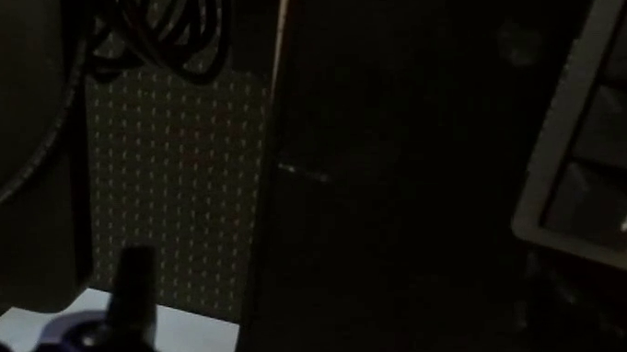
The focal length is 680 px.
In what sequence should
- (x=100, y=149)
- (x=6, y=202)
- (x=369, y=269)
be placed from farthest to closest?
1. (x=100, y=149)
2. (x=6, y=202)
3. (x=369, y=269)

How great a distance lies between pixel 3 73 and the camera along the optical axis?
254 mm

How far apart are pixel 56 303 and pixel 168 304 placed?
922 mm

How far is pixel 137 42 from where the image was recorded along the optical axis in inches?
12.03

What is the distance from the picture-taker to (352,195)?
20.8cm

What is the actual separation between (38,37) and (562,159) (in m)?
0.18

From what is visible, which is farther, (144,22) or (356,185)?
(144,22)

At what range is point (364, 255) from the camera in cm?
21.5

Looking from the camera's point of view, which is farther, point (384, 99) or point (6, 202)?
point (6, 202)

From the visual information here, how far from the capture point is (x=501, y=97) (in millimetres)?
191

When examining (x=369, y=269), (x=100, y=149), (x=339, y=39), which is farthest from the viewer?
(x=100, y=149)

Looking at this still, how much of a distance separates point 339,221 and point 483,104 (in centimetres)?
5.4

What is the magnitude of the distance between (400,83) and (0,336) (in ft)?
3.44

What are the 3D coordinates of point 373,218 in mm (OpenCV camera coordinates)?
(18, 13, 209)

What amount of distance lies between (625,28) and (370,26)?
0.06 m

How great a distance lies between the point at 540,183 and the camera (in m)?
0.18

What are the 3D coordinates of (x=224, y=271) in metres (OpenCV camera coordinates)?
(-0.152, 0.164, 1.138)

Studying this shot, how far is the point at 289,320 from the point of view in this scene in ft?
0.75

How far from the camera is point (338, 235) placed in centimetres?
21.4

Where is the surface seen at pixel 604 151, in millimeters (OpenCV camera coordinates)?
(66, -6, 168)

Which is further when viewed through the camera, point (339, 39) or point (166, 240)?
point (166, 240)

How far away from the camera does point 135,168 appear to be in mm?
1100

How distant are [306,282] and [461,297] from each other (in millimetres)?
48
